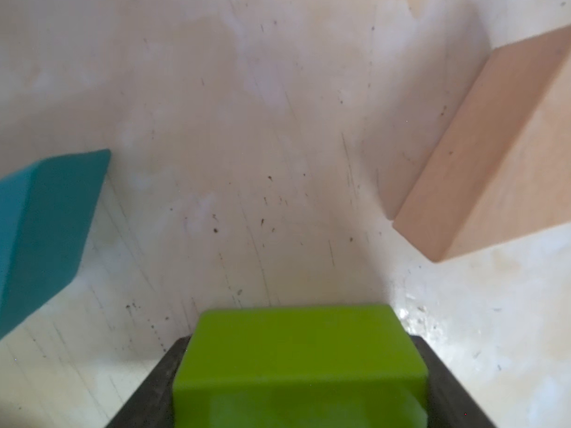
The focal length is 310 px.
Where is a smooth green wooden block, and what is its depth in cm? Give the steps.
Pixel: (299, 386)
Opposite edges: (173, 387), (426, 387)
Size in the image = 426 - 173 = 253 px
True size ~ 5.8 cm
Depth = focal length * true size / size in the image = 310 * 5.8 / 253 = 7.1 cm
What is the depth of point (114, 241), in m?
0.092
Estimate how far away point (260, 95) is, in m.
0.089
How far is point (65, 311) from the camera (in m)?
0.094
